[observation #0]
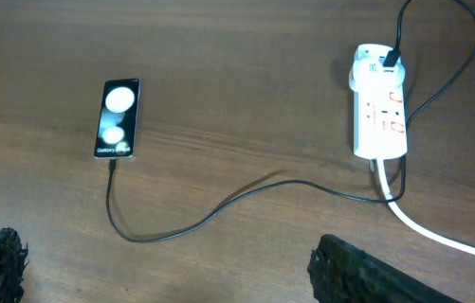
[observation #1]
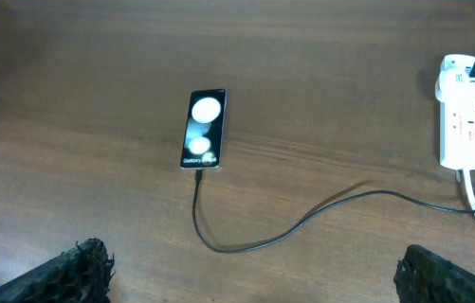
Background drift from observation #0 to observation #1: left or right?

right

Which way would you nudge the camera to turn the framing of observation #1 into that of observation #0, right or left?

right

